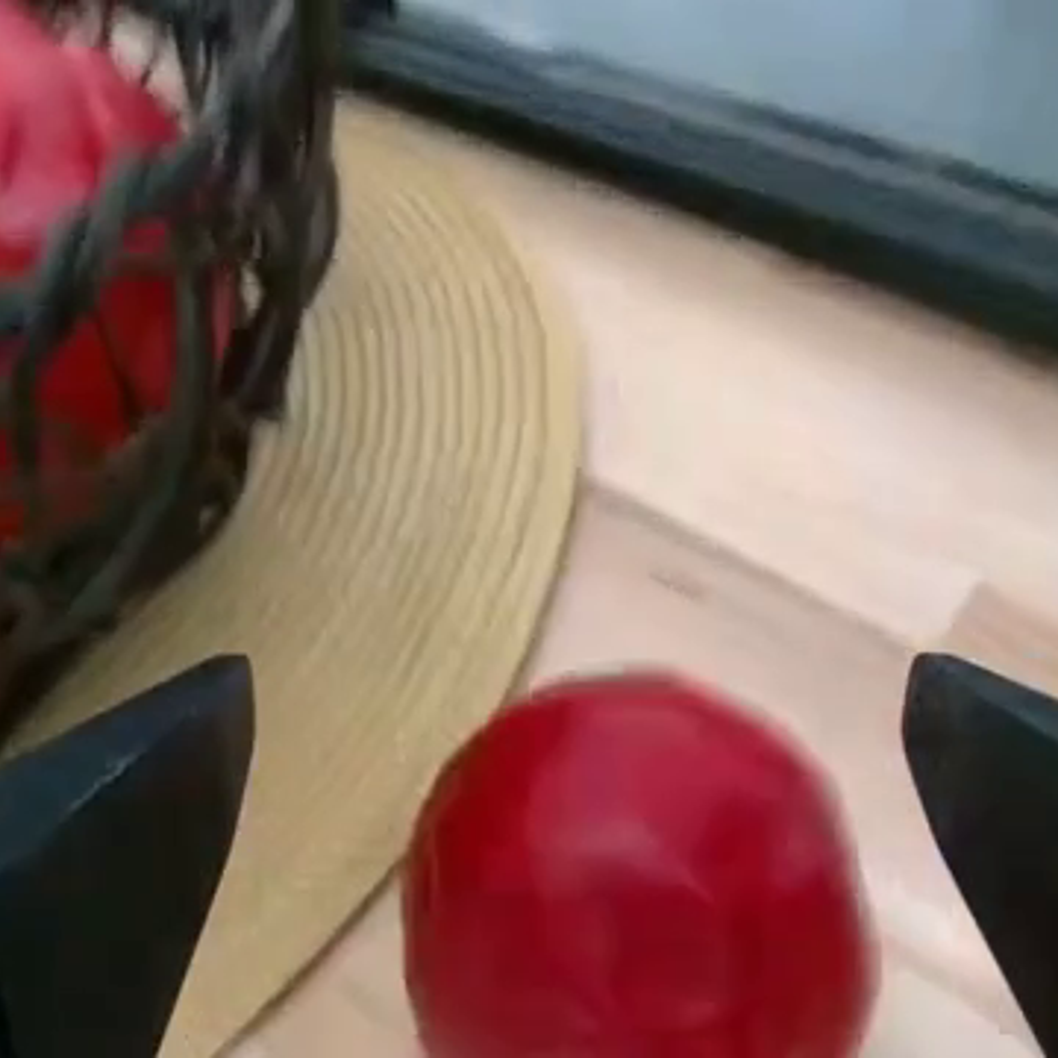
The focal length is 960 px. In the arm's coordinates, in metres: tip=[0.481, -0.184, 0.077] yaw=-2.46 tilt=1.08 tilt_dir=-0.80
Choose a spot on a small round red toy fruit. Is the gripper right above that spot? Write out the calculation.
Small round red toy fruit: pixel (636, 871)
Going straight down, the gripper lands at: (593, 775)
Offset right in the image: about 0.004 m
Offset up in the image: about -0.012 m
Image right, in the arm's axes = (cos(yaw), sin(yaw)) = (cos(-2.46), sin(-2.46)) = (-0.777, -0.630)
Image up, in the arm's axes = (-sin(yaw), cos(yaw)) = (0.630, -0.777)
Move = offset right * image right + offset up * image up = 0.004 * (-0.777, -0.630) + (-0.012) * (0.630, -0.777) = (-0.011, 0.007) m
Goal = tip + move = (0.481, -0.184) + (-0.011, 0.007) = (0.470, -0.177) m
Distance to move = sqrt((-0.011)^2 + 0.007^2) = 0.013 m
Lined up (within 0.02 m)? 0.013 < 0.02, so yes
